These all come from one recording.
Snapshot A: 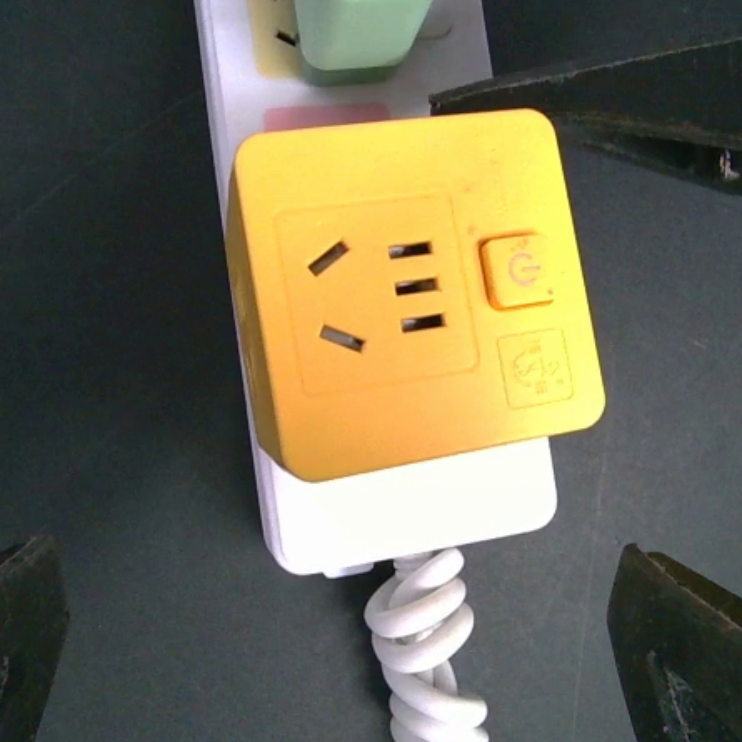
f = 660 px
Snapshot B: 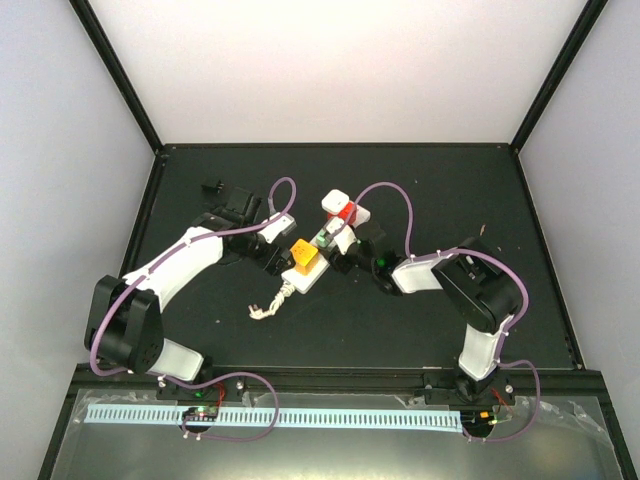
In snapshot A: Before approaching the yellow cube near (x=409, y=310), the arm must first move 0.5 inches to the right and 1.2 inches up.
